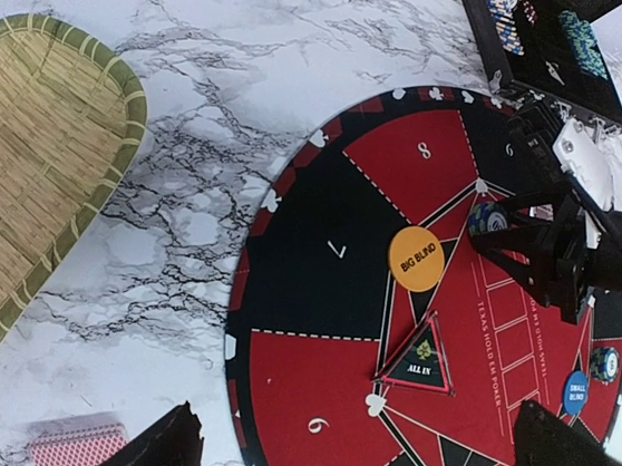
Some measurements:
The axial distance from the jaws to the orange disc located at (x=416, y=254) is 18 cm.
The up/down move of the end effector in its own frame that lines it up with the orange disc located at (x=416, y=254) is 4 cm down.
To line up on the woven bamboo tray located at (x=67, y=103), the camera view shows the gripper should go up.
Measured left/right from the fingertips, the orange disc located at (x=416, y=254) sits 5 cm right.
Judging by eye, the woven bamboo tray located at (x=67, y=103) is 18 cm from the camera.
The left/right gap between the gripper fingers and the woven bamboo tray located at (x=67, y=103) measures 18 cm left.
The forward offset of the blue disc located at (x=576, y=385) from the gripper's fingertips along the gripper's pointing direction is 17 cm.
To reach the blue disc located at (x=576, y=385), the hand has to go right.
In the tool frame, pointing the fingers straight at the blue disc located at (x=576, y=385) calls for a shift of 24 cm right and 19 cm down.
